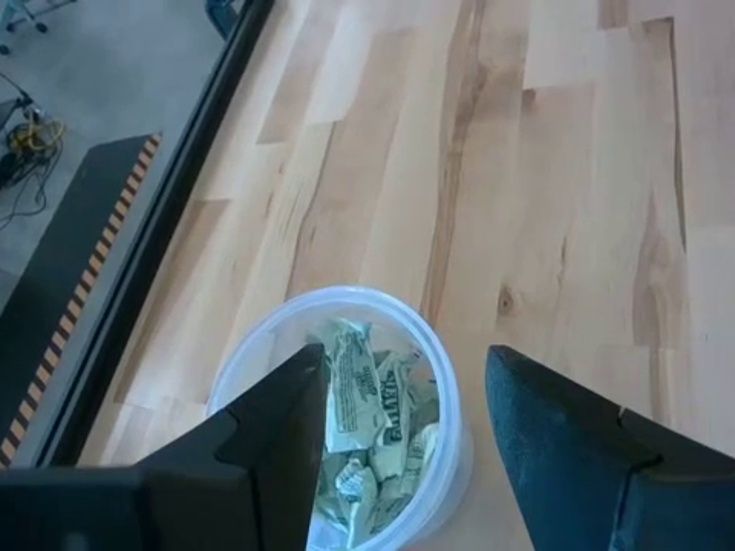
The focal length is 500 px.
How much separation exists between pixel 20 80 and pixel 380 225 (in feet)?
12.547

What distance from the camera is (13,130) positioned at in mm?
2705

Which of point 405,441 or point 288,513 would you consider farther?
point 405,441

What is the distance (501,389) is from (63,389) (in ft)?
1.198

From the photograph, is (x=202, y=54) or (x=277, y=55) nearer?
(x=277, y=55)

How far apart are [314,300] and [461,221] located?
12.9cm

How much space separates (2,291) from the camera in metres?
2.145

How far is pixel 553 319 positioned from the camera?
25.0 cm

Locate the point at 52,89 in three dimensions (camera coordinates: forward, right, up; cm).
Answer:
(292.7, -188.1, 111.2)

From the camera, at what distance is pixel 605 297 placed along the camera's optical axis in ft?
0.804

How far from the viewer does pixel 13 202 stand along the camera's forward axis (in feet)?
8.186

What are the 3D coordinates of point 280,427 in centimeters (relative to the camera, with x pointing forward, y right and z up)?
(6.9, -1.2, -2.1)

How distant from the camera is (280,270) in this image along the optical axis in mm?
342

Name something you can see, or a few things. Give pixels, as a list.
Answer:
- small round clear plastic cup (345, 414)

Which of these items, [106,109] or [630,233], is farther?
[106,109]

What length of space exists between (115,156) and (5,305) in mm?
788

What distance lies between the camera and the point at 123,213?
2.017 metres

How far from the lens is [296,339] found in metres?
0.216
